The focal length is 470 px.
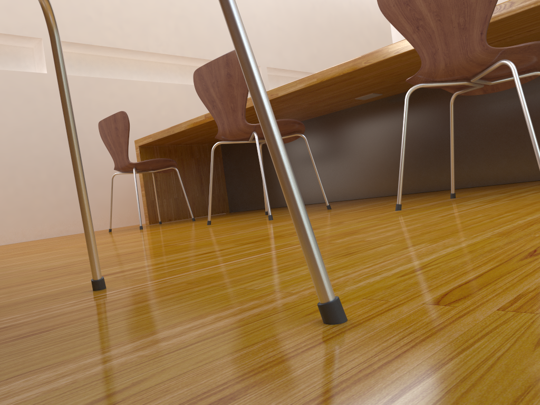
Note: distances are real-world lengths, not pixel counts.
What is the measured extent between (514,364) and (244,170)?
3.40 meters

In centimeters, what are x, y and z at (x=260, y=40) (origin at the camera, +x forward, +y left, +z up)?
(499, 10, 173)

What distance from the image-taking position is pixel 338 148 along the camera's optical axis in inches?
115

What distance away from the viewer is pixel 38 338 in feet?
1.32

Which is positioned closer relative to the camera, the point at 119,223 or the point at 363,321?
the point at 363,321

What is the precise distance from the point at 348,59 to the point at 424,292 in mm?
6051

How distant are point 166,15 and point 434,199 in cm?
336

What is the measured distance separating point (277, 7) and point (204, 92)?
361 cm

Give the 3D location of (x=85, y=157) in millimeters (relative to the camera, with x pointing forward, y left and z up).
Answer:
(3603, 1424, 343)

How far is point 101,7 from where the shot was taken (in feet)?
12.4

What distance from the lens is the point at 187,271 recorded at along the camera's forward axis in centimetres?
69

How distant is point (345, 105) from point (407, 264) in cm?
233

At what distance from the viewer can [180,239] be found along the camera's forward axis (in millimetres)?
1424

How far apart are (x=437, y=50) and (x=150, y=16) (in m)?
3.40

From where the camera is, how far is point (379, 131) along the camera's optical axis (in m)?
2.70

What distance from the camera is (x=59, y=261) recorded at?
1193mm

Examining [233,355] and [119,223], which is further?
[119,223]

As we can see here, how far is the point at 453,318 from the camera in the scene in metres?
0.31

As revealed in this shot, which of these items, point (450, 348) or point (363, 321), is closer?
point (450, 348)

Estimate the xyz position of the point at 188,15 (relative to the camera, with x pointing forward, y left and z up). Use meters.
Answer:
(4.38, 0.76, 1.75)

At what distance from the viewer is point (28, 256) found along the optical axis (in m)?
1.56

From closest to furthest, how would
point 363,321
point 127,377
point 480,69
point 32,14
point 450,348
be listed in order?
point 450,348
point 127,377
point 363,321
point 480,69
point 32,14

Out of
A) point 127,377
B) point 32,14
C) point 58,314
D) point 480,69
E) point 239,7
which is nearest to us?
point 127,377
